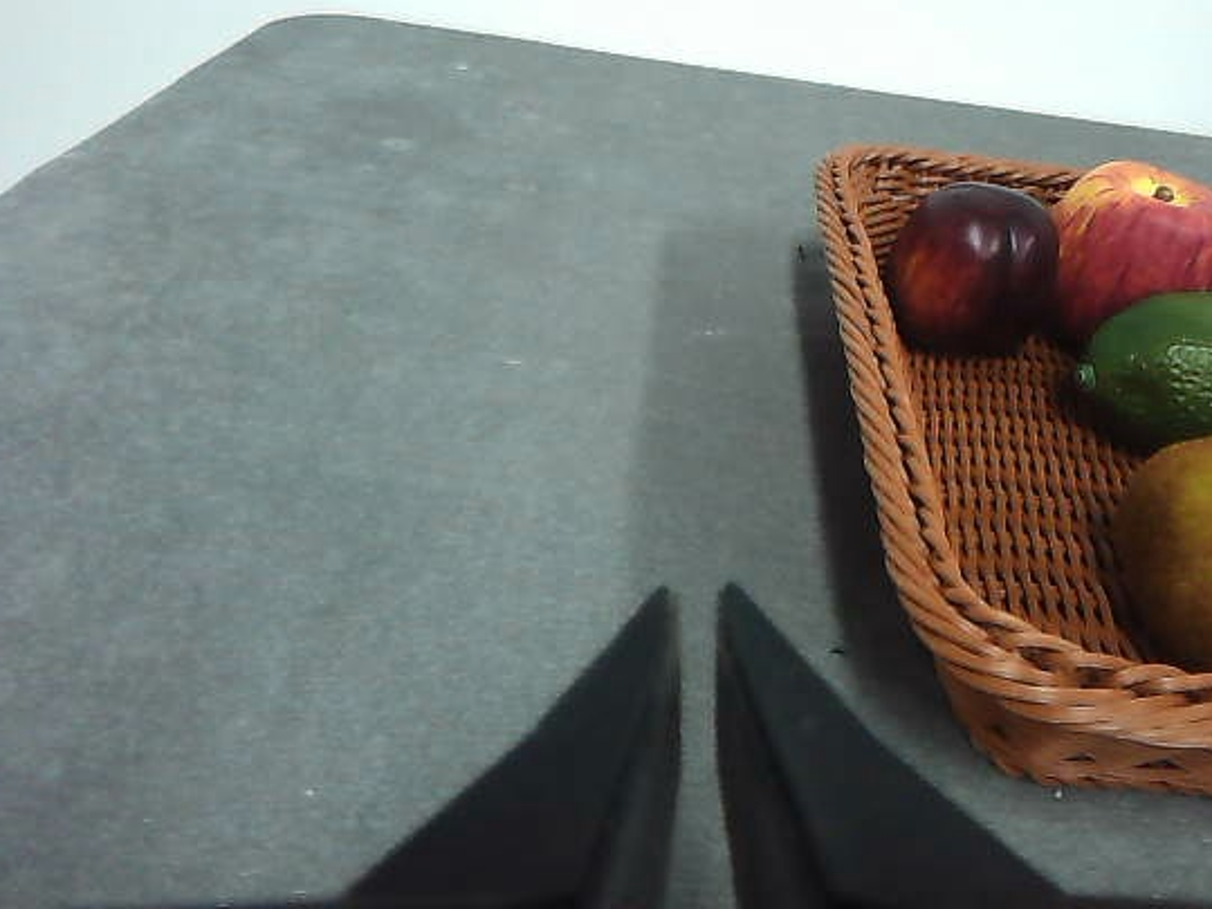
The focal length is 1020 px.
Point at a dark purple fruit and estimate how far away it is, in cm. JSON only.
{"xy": [975, 265], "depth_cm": 36.5}
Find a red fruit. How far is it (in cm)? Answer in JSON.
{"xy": [1148, 236], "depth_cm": 36.6}
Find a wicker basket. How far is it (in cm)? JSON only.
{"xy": [986, 607], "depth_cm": 20.4}
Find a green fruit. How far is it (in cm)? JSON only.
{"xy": [1204, 364], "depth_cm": 32.8}
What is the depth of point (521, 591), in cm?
27.3
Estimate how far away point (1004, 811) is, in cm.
23.7
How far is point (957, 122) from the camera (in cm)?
67.8
